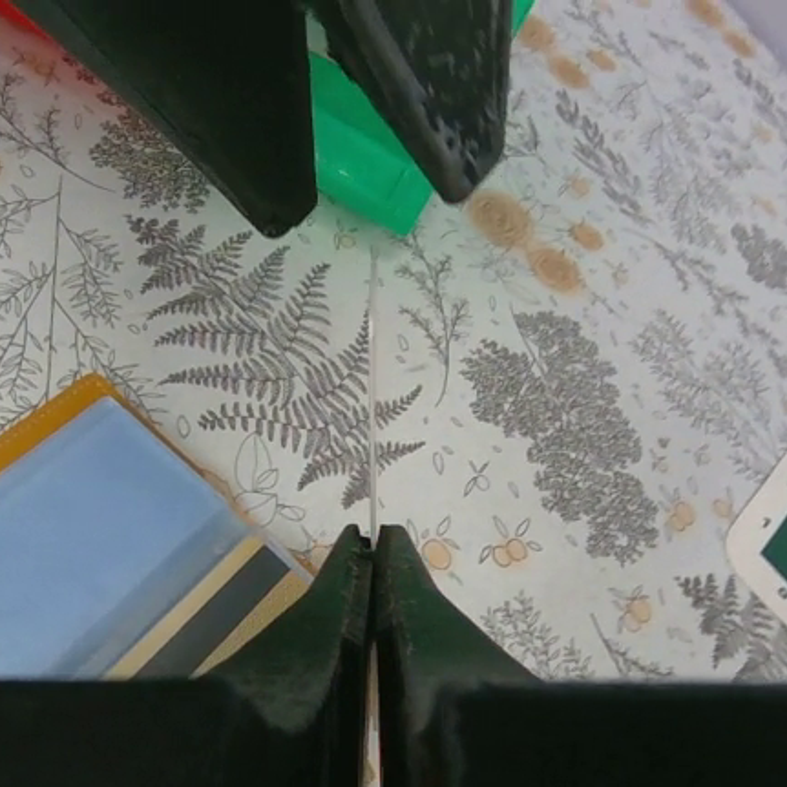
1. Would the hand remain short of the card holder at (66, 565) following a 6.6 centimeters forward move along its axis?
nope
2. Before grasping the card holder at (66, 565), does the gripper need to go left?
yep
